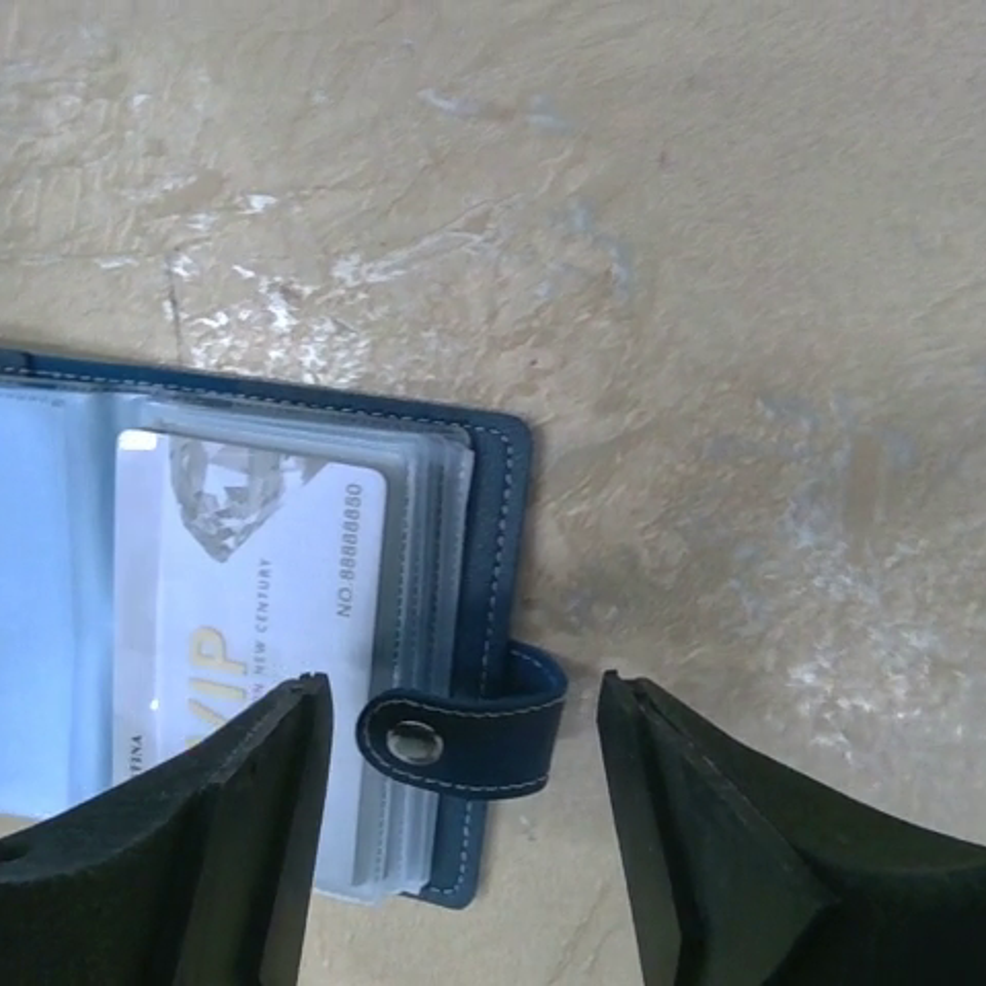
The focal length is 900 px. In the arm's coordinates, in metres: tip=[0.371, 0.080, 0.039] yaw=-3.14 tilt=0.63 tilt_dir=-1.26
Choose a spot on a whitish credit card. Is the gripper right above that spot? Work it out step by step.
Whitish credit card: at (249, 524)
Where the gripper would land: (496, 618)
Gap right in the image: about -0.044 m
Gap up in the image: about 0.018 m
Image right, in the arm's axes = (cos(yaw), sin(yaw)) = (cos(-3.14), sin(-3.14)) = (-1.000, -0.002)
Image up, in the arm's axes = (-sin(yaw), cos(yaw)) = (0.002, -1.000)
Move = gap right * image right + gap up * image up = -0.044 * (-1.000, -0.002) + 0.018 * (0.002, -1.000) = (0.044, -0.018) m
Target = tip + move = (0.371, 0.080) + (0.044, -0.018) = (0.415, 0.062) m
Length of the move = sqrt(0.044^2 + (-0.018)^2) = 0.048 m
Lined up (within 0.02 m)? 0.048 >= 0.02, so no
